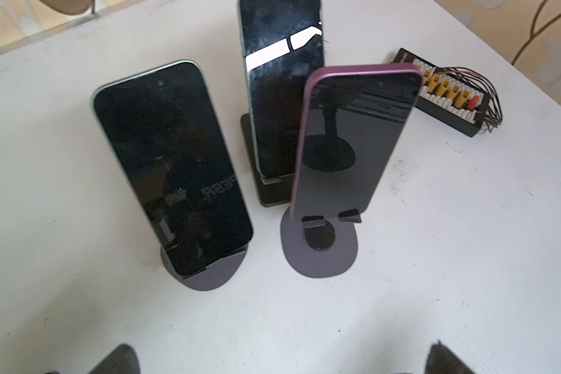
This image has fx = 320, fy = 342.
**Question:** how wide the silver-edged phone located at (173, 167) is? Tell me briefly.
**Answer:** Around 7.0 cm, I'd say.

**Question:** The purple phone located at (352, 142) is how far from the camera? Answer in a sentence.
**Answer:** I'd estimate 22.1 cm.

**Question:** Calculate the distance from the silver-edged phone located at (173, 167) to the purple phone located at (352, 142). Tell me briefly.
**Answer:** Approximately 12.6 cm.

